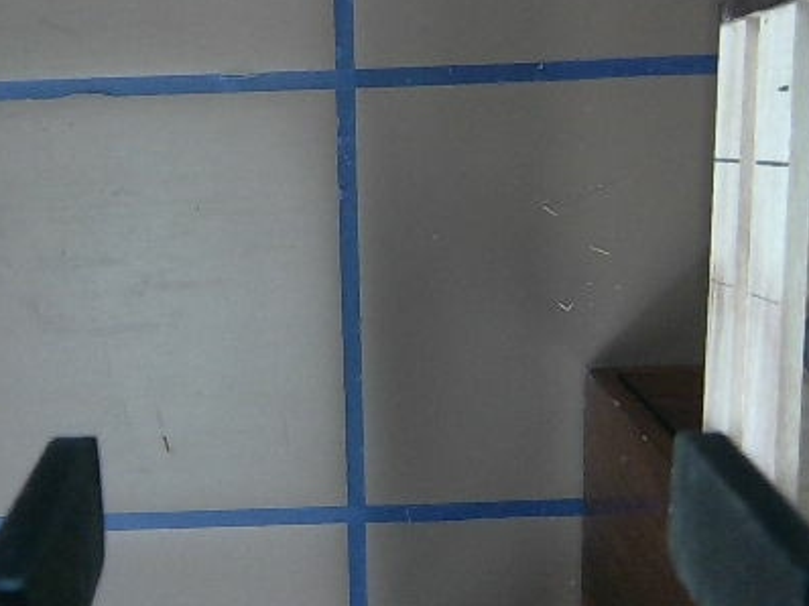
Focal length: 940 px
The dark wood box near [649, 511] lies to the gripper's right.
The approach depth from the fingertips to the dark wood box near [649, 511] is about 9.4 in.
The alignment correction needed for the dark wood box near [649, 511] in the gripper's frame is 5.4 in to the right and 4.4 in down.
